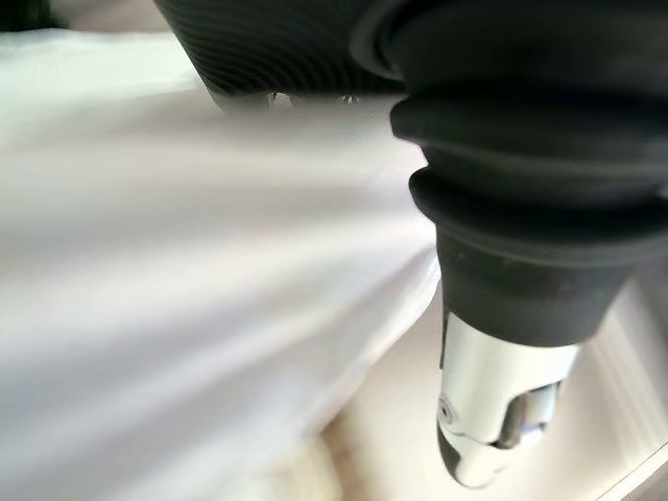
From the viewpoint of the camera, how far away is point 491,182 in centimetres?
8.0

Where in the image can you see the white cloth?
(189, 314)

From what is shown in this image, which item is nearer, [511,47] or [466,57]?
[466,57]

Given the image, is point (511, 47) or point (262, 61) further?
point (262, 61)

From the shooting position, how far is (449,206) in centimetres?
8.7

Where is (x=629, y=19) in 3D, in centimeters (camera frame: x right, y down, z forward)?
(8.7, -7.7, 9.9)

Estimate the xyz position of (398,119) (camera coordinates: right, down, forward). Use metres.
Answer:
(0.013, -0.038, 0.082)

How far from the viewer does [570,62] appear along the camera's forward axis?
11.1cm

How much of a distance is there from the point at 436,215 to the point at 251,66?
6.61 inches

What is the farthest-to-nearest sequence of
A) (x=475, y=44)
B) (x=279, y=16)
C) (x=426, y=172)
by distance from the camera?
(x=279, y=16)
(x=426, y=172)
(x=475, y=44)

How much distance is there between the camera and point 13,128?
16.6cm

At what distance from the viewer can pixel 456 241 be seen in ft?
0.351

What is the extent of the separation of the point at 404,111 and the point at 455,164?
1.8 cm

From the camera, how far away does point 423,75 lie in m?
0.074

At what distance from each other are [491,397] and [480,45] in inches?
8.99

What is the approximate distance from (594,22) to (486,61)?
0.071m

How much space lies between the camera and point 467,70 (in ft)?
0.221

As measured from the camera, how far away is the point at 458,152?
0.248 feet
